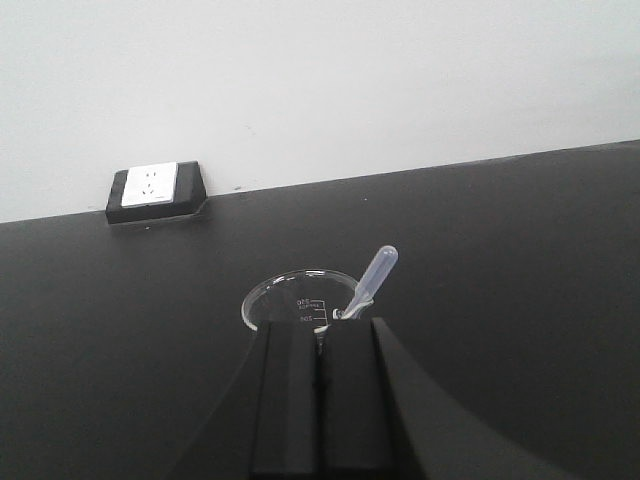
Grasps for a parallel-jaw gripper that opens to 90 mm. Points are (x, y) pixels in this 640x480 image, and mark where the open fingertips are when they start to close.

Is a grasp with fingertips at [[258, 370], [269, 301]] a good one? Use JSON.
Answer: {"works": true}

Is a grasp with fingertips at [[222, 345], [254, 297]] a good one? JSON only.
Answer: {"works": false, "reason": "slips"}

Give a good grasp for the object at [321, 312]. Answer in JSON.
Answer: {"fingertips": [[241, 337], [371, 310]]}

